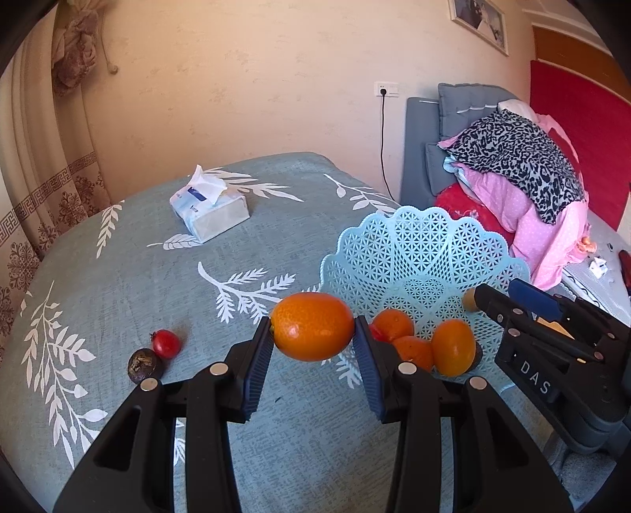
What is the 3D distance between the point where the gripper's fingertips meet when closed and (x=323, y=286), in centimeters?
7.3

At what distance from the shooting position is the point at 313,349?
103 millimetres

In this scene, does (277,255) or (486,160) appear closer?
(277,255)

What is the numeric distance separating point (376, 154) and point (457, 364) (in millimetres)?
1436

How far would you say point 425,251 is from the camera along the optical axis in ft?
0.862

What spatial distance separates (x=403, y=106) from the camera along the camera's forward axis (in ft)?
3.983

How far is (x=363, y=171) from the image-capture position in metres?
1.385

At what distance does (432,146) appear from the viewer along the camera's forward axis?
1.205 meters

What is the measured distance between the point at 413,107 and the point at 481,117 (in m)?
0.511

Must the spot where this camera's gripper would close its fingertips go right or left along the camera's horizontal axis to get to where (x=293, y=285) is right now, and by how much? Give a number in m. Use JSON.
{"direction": "left", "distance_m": 0.022}

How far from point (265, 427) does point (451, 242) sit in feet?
0.878

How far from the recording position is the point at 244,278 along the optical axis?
27.8cm

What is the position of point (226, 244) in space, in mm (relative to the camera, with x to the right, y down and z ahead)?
(-121, -23, 324)

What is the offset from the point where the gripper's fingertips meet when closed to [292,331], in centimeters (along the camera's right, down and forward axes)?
(-0.9, -0.4, -2.8)

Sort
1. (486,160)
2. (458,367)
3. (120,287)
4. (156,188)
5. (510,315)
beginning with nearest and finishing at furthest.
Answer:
(510,315) < (458,367) < (120,287) < (156,188) < (486,160)

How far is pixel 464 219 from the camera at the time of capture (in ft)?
0.776

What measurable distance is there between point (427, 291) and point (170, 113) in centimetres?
113.3

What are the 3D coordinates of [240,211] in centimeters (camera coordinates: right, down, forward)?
(-11.0, -7.5, 35.5)

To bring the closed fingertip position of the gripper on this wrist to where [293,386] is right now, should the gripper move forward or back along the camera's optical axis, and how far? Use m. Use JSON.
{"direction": "forward", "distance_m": 0.053}

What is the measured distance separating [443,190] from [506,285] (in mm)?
1322

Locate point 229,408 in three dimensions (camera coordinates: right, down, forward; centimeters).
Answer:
(-2.6, 4.6, 6.3)

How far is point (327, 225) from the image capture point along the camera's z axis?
35.0 centimetres

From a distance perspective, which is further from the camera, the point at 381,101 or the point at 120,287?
the point at 381,101

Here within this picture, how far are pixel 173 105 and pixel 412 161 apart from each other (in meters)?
1.388

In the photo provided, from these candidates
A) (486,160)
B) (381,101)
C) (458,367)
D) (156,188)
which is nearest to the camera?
(458,367)

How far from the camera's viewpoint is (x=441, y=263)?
258 mm

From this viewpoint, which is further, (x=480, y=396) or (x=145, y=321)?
(x=145, y=321)
